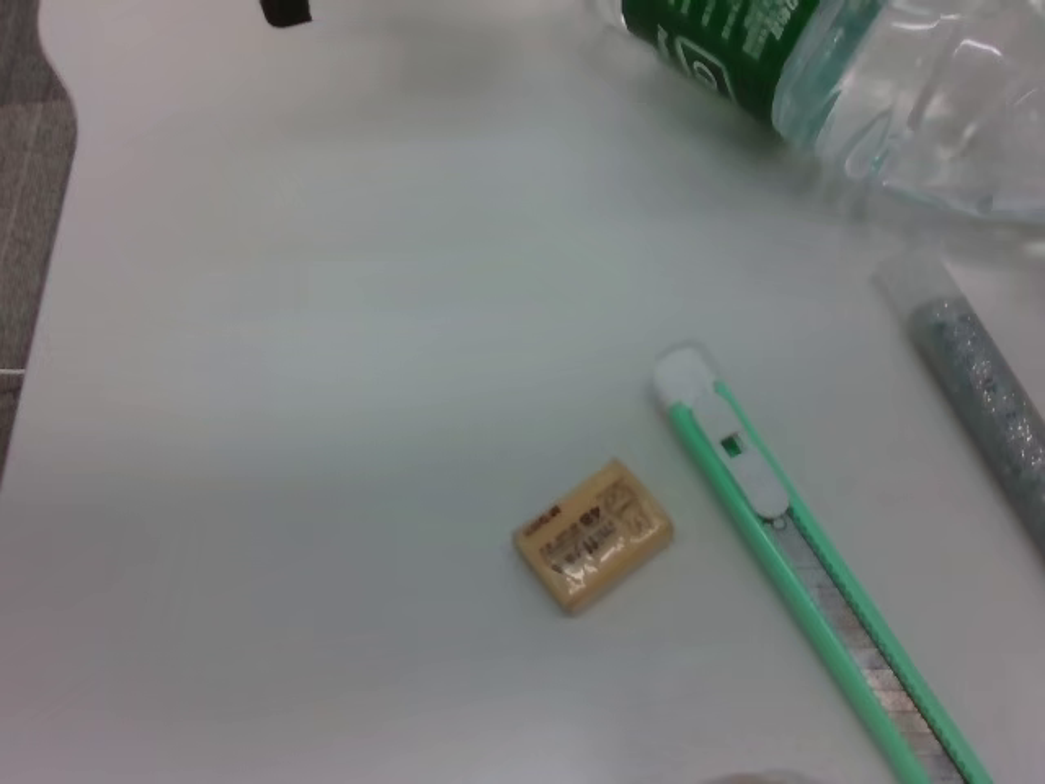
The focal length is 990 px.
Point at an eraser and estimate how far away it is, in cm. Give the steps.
Pixel: (593, 538)
Endpoints: (539, 576), (649, 494)
Size in pixels = √((649 − 539)² + (576 − 494)²) = 137 px
Actual size ≈ 3.2 cm
Distance from the camera = focal length × actual size / size in pixels = 990 × 3.2 / 137 = 23.1 cm
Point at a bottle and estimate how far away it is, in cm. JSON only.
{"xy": [916, 97], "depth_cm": 23.9}
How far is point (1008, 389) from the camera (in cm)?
23.1
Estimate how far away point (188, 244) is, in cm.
28.7
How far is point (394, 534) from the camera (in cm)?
24.3
